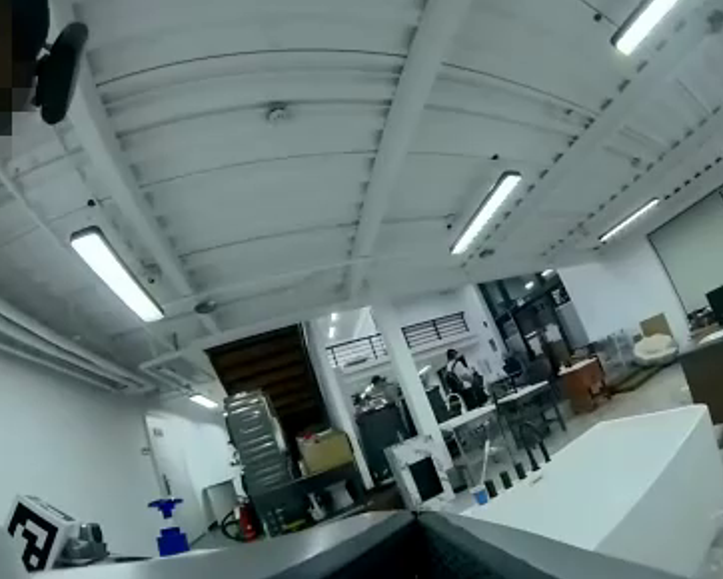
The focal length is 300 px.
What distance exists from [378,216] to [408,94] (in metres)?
1.082

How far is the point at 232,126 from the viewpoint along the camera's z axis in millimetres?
1772

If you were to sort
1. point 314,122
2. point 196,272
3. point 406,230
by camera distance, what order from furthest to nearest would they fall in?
1. point 406,230
2. point 196,272
3. point 314,122

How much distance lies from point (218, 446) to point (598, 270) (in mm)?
7711

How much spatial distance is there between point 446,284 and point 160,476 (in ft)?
16.879

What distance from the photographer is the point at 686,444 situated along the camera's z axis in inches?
26.52

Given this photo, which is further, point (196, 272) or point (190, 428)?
point (190, 428)

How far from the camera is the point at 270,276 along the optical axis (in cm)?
300.5

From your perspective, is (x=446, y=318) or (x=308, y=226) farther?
(x=446, y=318)

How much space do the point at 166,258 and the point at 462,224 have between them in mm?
2978

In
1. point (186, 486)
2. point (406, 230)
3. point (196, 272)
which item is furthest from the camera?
point (186, 486)

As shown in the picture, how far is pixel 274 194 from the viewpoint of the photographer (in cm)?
238.2

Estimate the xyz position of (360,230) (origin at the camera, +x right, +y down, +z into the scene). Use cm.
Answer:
(-1.5, -57.3, 302.9)

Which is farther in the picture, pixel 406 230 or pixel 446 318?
pixel 446 318

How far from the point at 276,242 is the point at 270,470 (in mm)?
2551

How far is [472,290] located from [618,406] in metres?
3.100

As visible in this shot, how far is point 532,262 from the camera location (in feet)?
14.989

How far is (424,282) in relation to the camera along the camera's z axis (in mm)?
4364

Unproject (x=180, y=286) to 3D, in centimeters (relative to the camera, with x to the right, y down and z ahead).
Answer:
(-155.8, -7.9, 255.0)

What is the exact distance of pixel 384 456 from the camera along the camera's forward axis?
329.5 centimetres

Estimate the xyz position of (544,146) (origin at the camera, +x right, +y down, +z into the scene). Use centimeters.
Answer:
(165.0, -145.2, 255.4)

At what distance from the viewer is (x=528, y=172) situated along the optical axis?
2.882 m

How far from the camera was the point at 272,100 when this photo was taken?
5.627 feet
